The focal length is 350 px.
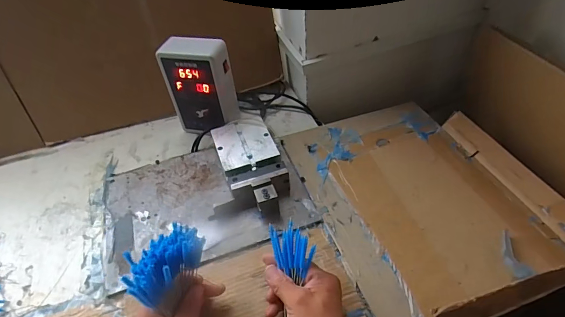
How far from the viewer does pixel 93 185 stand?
2.090 ft

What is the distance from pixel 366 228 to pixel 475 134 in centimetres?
27.2

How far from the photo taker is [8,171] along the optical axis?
2.236 feet

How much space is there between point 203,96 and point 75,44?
286mm

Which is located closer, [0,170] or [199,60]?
[199,60]

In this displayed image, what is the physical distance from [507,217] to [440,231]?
120mm

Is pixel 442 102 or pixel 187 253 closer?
pixel 187 253

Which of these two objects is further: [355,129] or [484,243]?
[355,129]

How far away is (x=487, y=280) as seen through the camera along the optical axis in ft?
1.48

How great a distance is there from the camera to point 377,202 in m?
0.56

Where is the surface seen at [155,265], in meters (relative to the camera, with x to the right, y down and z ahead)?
(-0.135, 0.113, 0.371)

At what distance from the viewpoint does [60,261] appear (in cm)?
52.9

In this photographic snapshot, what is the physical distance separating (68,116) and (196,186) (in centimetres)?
34.8

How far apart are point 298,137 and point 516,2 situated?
0.52m

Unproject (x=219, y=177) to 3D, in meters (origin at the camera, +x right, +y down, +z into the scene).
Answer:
(-0.110, 0.033, 0.612)

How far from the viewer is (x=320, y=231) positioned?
52.3 cm

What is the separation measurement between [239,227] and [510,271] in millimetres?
371

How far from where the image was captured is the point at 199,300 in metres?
0.41

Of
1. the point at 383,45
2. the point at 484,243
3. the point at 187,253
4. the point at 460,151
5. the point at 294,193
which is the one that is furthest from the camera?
the point at 383,45

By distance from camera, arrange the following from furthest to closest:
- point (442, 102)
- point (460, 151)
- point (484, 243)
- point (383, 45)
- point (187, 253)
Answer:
point (442, 102), point (383, 45), point (460, 151), point (484, 243), point (187, 253)

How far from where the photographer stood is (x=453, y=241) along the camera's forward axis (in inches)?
19.62

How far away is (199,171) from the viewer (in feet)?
2.04

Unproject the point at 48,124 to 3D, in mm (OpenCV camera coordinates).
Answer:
(-481, -70, 720)
